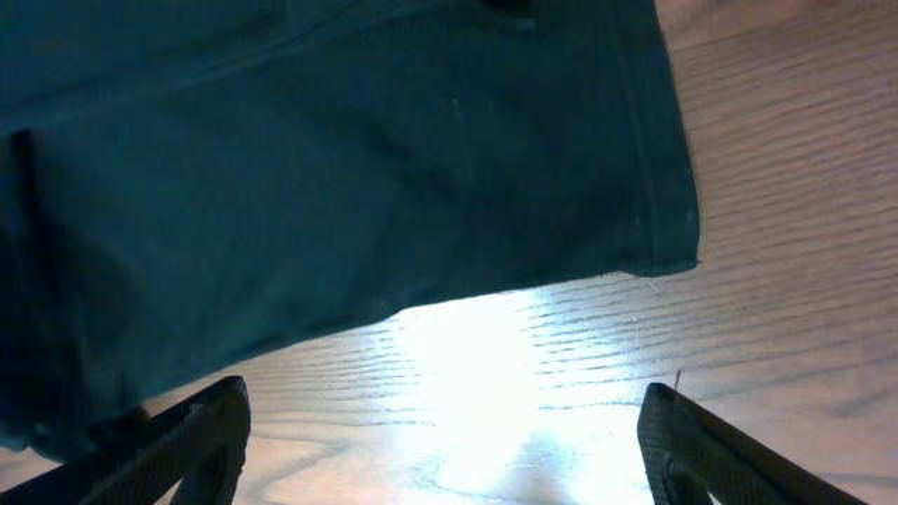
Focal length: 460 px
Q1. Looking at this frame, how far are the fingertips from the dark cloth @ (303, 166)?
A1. 16.9 cm away.

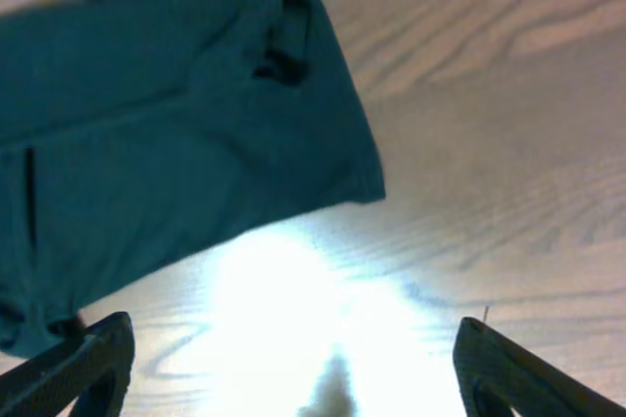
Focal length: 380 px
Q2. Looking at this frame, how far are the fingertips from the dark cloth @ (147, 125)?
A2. 32.8 cm away.

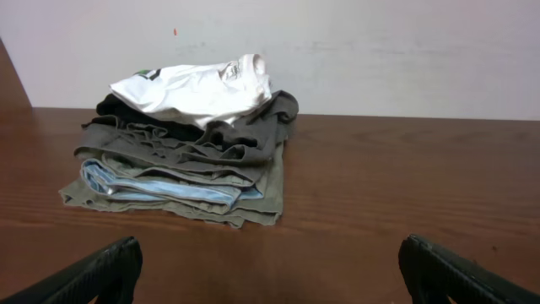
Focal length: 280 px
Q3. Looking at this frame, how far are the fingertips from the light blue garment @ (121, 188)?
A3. 29.6 cm away.

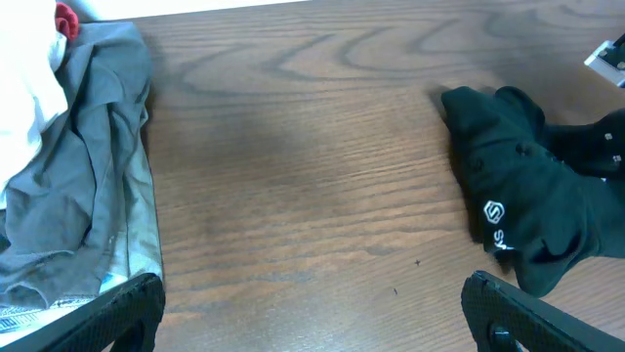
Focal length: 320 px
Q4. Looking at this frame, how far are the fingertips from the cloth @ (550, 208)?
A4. 28.7 cm away.

